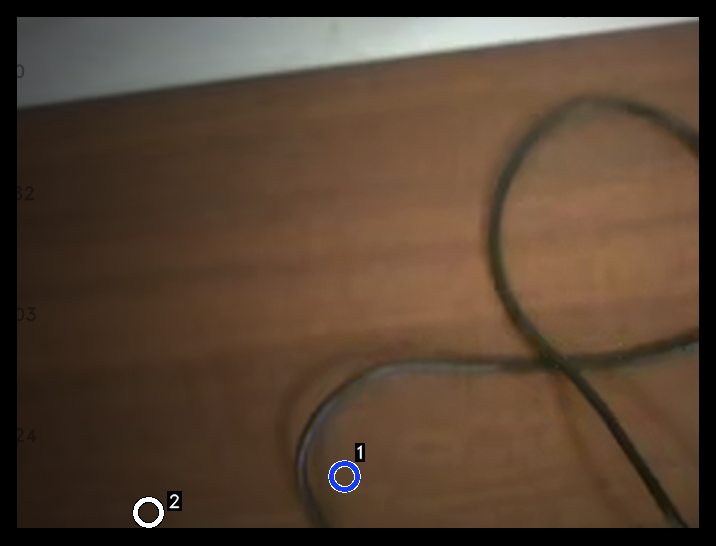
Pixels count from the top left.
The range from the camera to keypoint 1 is 42.5 cm.
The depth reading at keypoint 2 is 42.5 cm.
